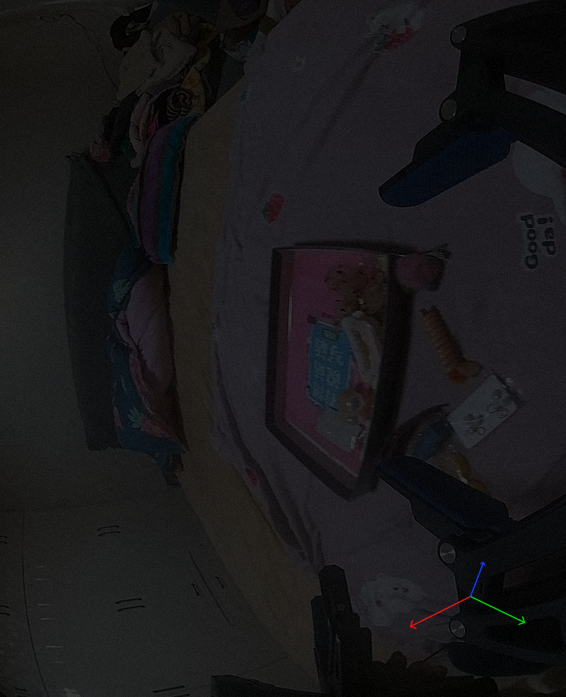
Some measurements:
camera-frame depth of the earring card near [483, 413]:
9.0 inches.
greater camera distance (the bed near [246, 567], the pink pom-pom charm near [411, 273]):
The bed.
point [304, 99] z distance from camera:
14.6 inches.
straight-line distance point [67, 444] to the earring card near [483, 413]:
111.6 inches.
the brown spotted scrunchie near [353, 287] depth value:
12.6 inches.
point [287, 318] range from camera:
19.4 inches.
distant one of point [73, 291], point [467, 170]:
Point [73, 291].
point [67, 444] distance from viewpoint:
82.0 inches.
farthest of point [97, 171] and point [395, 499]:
Point [97, 171].
